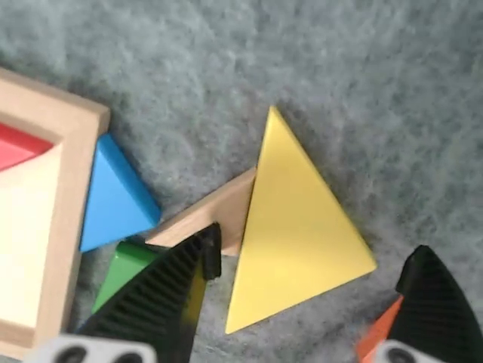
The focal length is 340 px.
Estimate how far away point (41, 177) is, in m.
0.117
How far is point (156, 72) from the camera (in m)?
0.103
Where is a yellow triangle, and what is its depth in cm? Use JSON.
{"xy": [294, 219], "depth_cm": 11.2}
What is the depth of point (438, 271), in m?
0.096
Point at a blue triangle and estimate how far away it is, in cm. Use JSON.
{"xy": [114, 197], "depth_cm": 11.3}
